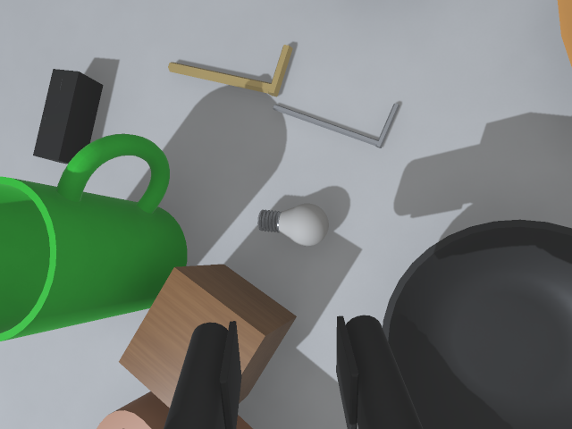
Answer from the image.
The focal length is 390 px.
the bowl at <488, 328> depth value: 0.185 m
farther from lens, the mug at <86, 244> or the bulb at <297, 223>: the bulb
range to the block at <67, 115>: 0.246 m
